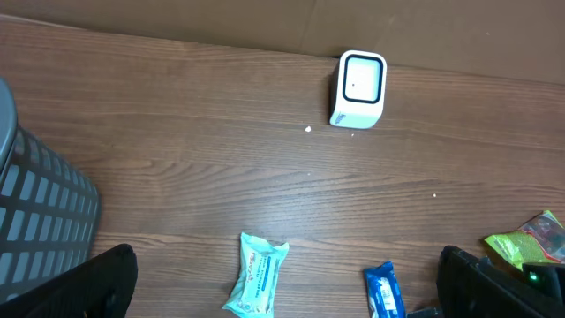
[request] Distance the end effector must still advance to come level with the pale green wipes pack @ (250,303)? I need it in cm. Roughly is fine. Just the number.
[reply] 21
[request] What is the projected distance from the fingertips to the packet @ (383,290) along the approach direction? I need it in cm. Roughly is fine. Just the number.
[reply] 26
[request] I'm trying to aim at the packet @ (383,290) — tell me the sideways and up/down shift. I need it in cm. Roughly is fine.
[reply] 16 right, then 33 down
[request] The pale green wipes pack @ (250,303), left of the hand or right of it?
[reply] left
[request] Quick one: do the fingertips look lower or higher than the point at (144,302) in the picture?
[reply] higher
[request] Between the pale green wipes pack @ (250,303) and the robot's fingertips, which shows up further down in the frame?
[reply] the pale green wipes pack @ (250,303)
